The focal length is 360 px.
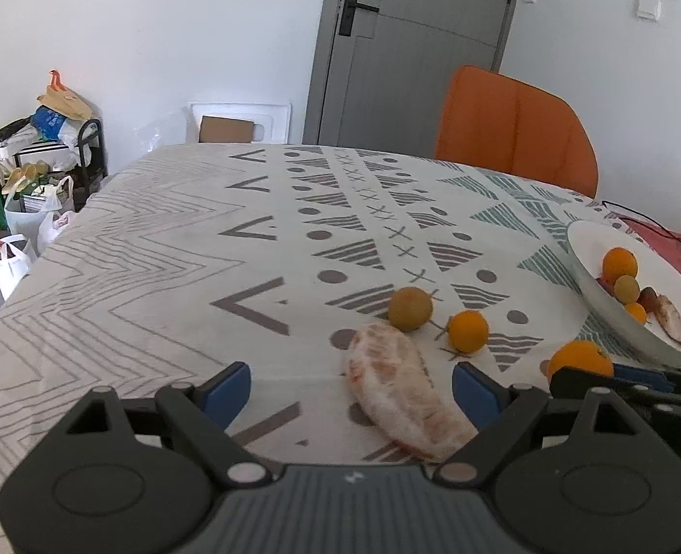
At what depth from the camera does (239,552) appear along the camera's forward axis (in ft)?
0.129

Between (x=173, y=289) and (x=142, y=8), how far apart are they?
1.646 m

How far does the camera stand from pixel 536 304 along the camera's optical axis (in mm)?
248

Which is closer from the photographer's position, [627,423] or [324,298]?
[627,423]

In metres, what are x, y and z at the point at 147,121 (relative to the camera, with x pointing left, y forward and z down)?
(0.902, 1.401, -0.720)

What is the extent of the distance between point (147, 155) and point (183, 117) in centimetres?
112.9

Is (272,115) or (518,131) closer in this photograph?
(518,131)

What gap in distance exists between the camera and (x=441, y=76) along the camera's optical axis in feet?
4.844

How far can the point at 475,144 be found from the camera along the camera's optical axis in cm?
68.1

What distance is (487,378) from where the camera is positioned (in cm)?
11.7

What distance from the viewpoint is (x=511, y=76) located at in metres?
1.376

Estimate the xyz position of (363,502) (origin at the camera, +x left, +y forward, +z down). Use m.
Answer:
(-0.003, 0.052, 0.037)

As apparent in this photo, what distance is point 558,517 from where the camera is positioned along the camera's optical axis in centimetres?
4.1

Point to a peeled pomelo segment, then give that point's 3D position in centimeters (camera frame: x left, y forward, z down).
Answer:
(400, 394), at (-2.6, 15.5, 5.2)

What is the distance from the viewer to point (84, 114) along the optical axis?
1189mm

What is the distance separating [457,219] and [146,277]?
0.278 meters

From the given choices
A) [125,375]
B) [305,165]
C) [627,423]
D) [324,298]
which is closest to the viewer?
[627,423]

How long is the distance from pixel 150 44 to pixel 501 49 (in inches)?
64.39
